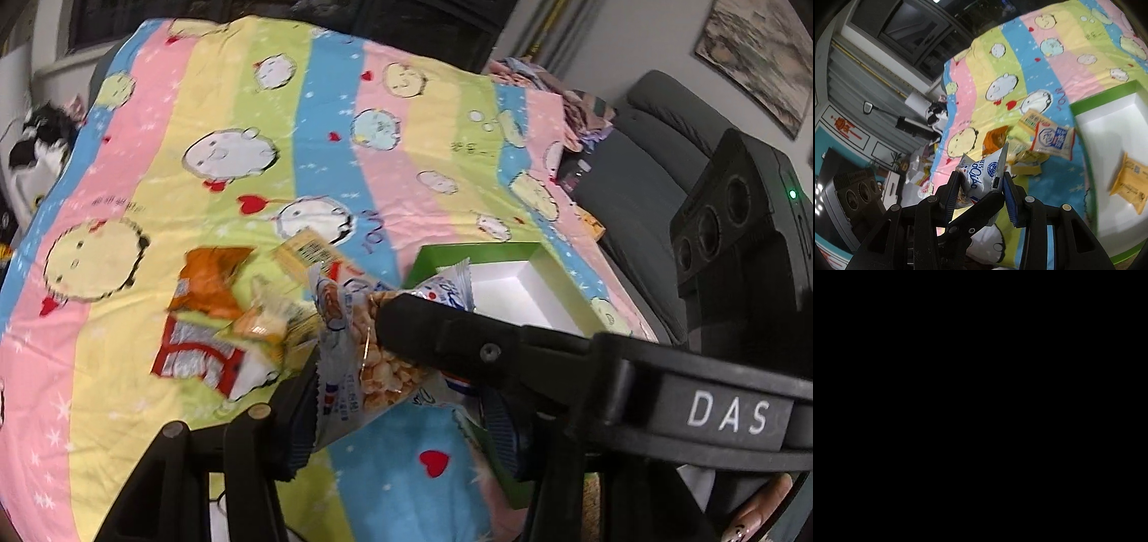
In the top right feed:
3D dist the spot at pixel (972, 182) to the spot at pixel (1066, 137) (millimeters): 219
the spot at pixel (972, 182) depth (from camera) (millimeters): 107
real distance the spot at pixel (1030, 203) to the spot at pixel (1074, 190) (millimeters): 181
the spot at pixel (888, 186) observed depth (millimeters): 1561
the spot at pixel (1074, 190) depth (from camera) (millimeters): 172
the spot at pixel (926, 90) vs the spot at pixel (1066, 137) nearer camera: spot at pixel (1066, 137)
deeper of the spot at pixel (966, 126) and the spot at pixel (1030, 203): spot at pixel (966, 126)
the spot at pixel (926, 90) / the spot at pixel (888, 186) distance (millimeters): 1559
